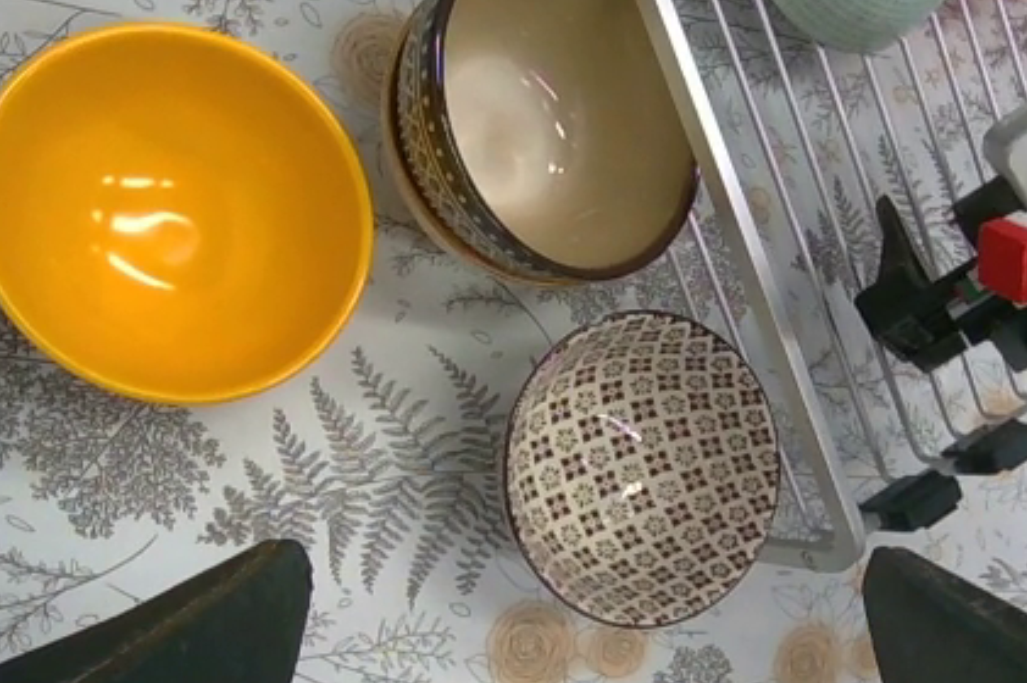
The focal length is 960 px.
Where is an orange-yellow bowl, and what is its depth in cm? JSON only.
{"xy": [169, 210], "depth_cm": 31.0}
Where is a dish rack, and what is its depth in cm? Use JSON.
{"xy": [803, 130], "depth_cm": 45.2}
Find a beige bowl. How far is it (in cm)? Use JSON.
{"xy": [545, 142], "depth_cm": 35.0}
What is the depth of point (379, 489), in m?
0.366
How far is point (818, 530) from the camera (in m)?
0.461
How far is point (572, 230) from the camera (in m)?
0.345
